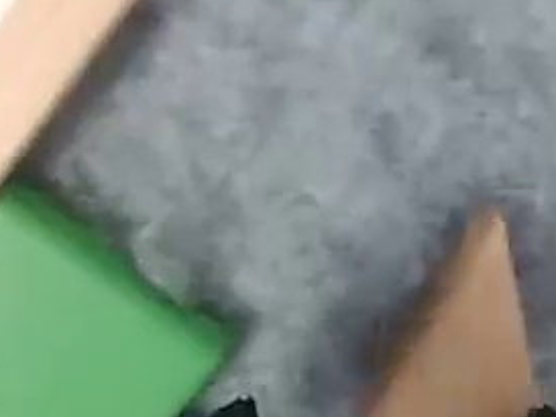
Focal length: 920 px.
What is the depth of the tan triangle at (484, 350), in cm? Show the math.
Physical size: about 1.7 cm
Opposite edges: (412, 316), (531, 373)
Size in pixels = sqrt((531 - 412)^2 + (373 - 316)^2) = 132 px
Depth = focal length * physical size / size in pixels = 920 * 1.7 / 132 = 11.8 cm
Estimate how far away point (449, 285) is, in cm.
11.8
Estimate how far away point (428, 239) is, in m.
0.12
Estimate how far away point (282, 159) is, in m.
0.12
